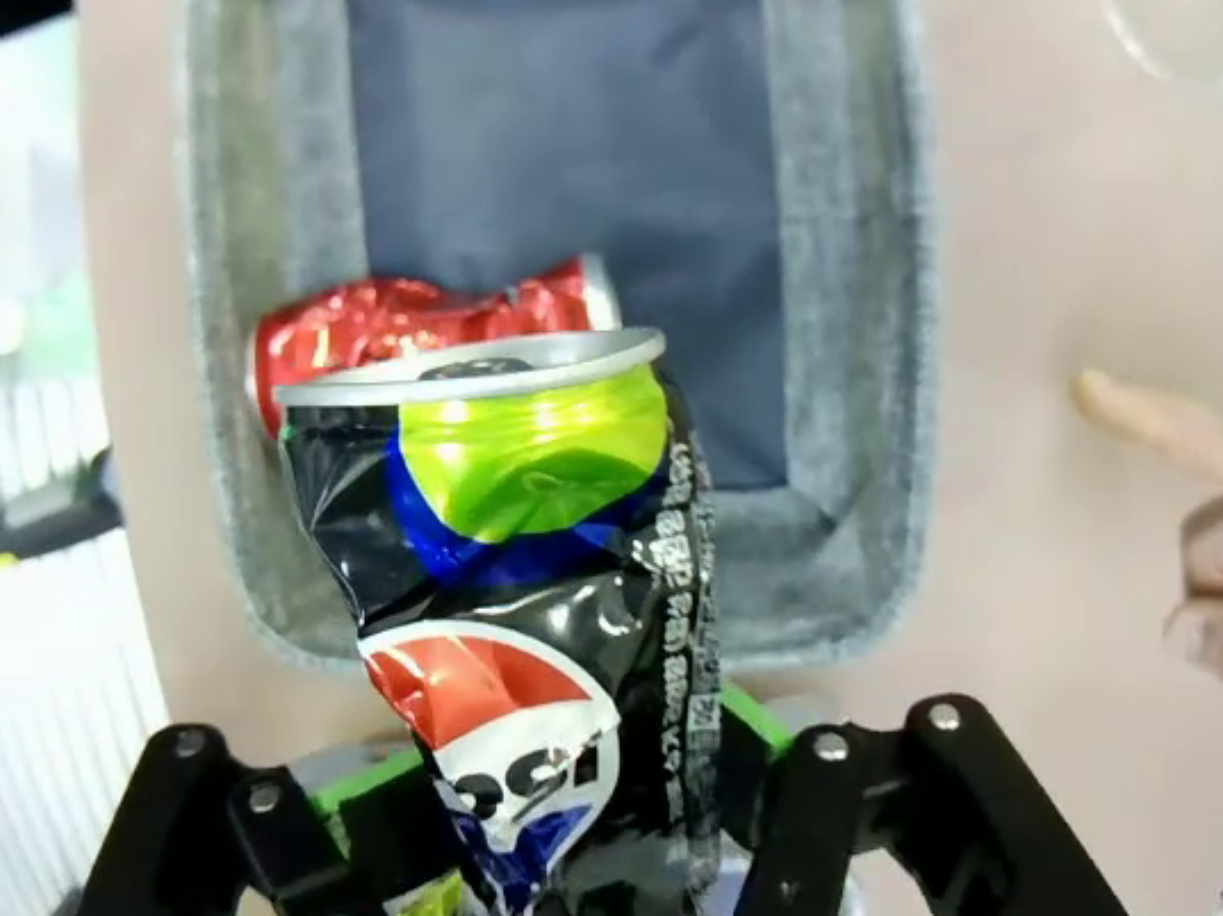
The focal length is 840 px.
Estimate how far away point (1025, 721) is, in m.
0.323
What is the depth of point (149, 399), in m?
0.340
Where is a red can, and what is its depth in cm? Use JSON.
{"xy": [365, 320], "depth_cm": 27.9}
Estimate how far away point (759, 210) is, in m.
0.290
